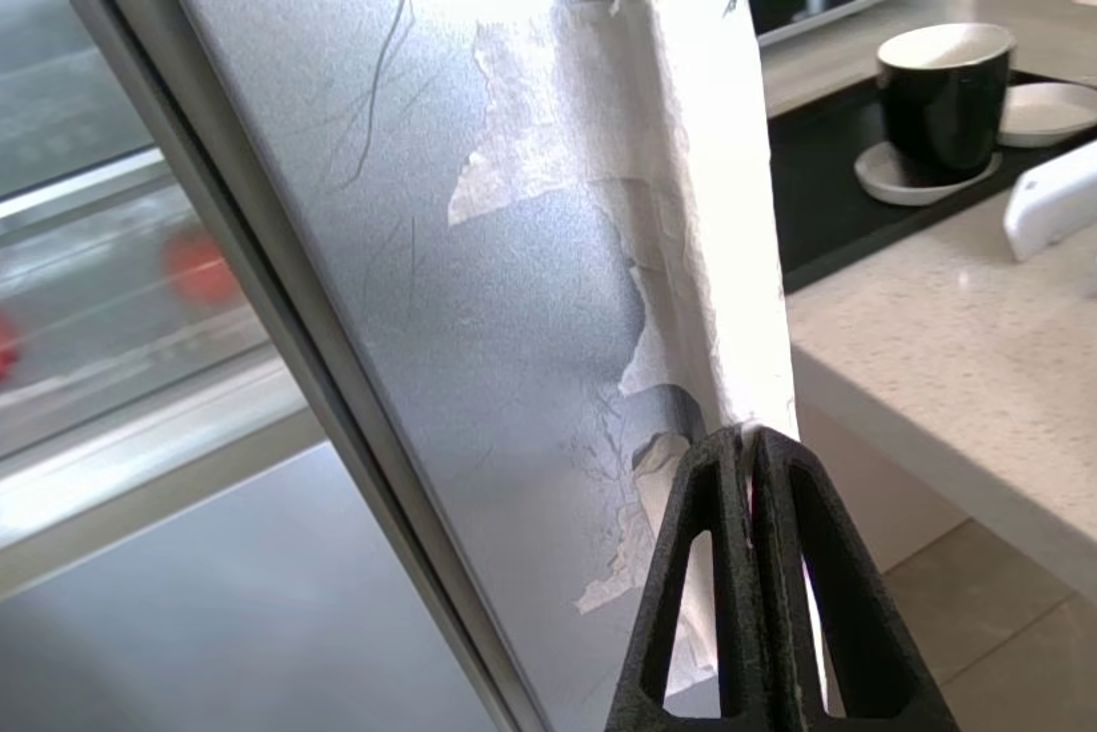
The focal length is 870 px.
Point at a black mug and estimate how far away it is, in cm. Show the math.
Position in the image: (941, 62)
Endpoints: (878, 88), (1001, 110)
Span in pixels = √((1001 − 878)² + (110 − 88)²) = 125 px
Actual span ≈ 8.8 cm
Distance from the camera = focal length × actual span ÷ span in pixels = 870 × 8.8 ÷ 125 = 61.2 cm
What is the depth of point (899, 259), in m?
0.600
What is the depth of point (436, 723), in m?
0.923
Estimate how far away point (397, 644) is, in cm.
84.0
